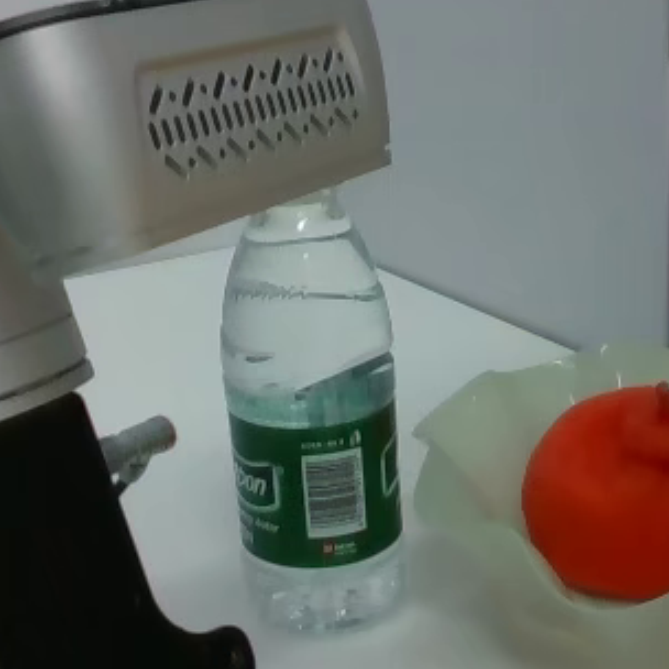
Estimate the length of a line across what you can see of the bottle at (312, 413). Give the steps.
Actual size ≈ 5.8 cm
Edge pixels: (229, 421), (395, 406)
Size in pixels = √((395 - 229)² + (421 - 406)²) = 167 px
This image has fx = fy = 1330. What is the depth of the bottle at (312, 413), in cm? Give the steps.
Distance = focal length · actual size / size in pixels = 1330 · 5.8 / 167 = 46.2 cm
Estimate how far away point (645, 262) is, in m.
0.672
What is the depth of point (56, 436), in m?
0.284
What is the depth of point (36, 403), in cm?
28.1
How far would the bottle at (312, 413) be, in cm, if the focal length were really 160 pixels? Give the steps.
Distance = focal length · actual size / size in pixels = 160 · 5.8 / 167 = 5.6 cm
